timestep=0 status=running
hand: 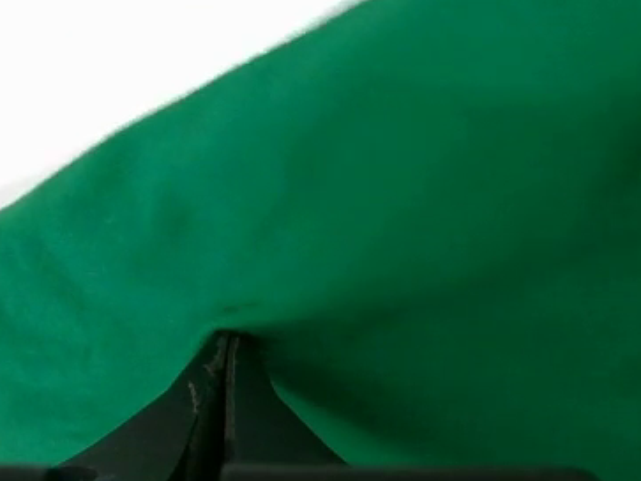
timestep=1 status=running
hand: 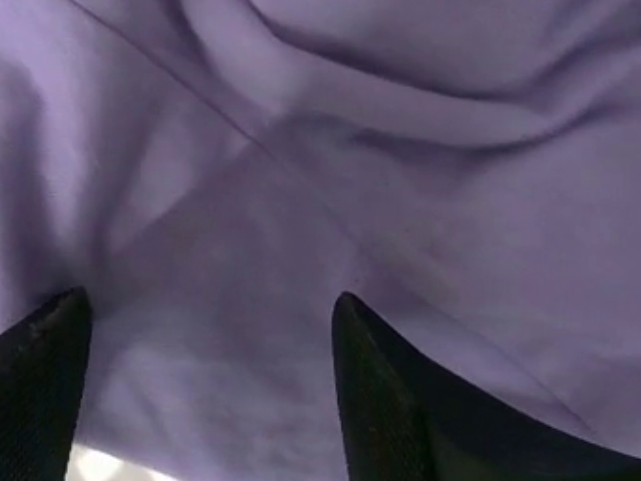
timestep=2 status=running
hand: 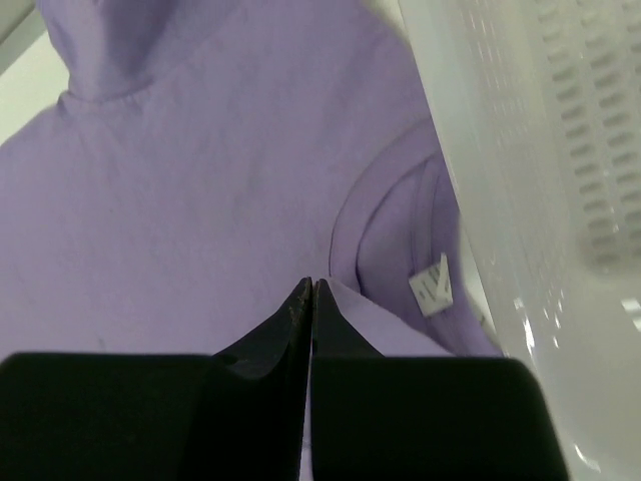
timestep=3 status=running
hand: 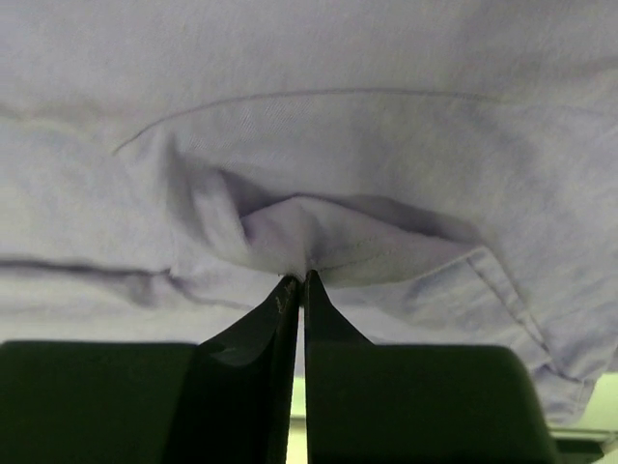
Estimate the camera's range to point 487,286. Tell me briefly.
The depth is 16.1 centimeters.
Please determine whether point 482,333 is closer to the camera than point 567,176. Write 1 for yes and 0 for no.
0
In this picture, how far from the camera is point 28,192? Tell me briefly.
It's 13.8 centimeters away.
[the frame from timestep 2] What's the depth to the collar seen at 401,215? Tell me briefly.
It's 23.4 centimeters away.
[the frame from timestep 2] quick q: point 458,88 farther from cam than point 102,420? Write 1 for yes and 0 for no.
1
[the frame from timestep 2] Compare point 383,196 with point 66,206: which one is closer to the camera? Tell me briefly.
That would be point 383,196.
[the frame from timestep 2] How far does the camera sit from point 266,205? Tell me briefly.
Its depth is about 26.3 centimeters.
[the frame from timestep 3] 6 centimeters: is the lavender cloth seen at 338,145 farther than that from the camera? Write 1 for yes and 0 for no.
1
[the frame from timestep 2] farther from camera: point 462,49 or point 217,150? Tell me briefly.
Point 217,150 is farther.
